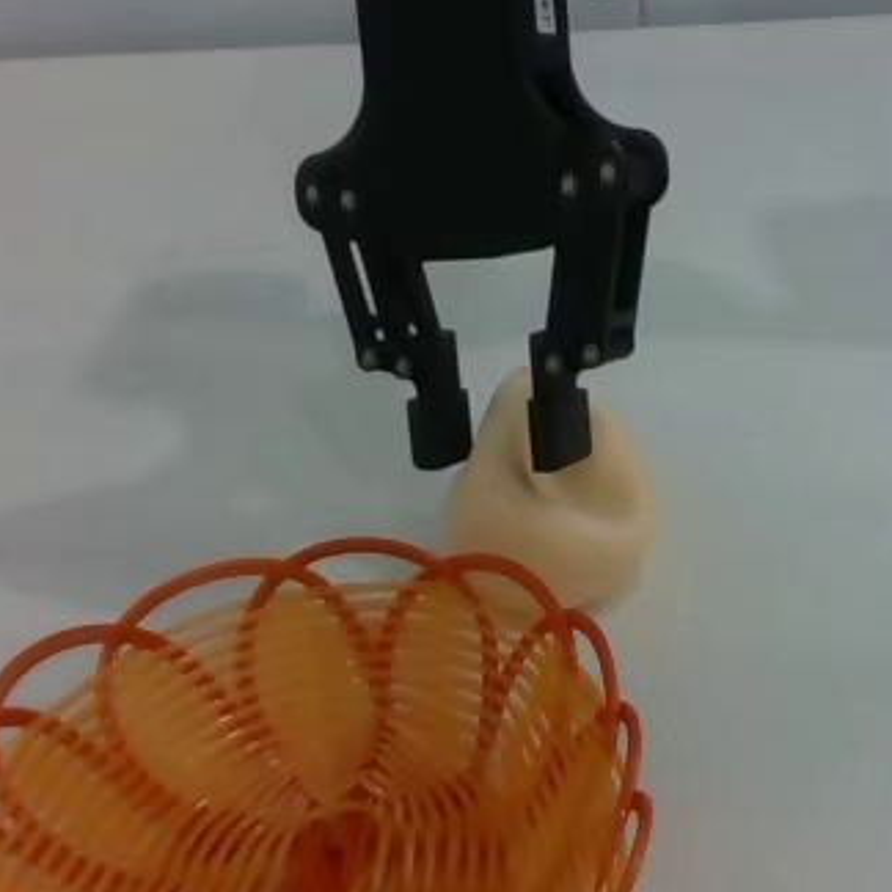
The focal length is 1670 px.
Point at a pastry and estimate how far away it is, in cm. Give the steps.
Position in the image: (579, 513)
Edges: (471, 454), (654, 542)
Span in pixels = √((654 − 471)² + (542 − 454)²) = 203 px
Real span ≈ 5.4 cm
Depth = focal length × real span / span in pixels = 1670 × 5.4 / 203 = 44.4 cm
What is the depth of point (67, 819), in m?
0.324
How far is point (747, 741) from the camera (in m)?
0.381
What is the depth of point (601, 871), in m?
0.286
